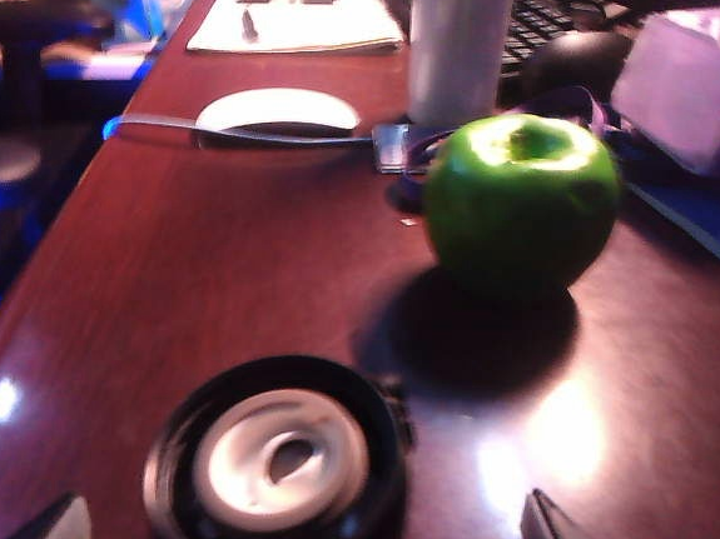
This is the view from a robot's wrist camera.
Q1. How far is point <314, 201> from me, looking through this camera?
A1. 12.9 inches

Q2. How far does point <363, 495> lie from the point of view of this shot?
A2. 5.1 inches

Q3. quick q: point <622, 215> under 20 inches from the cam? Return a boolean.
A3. true

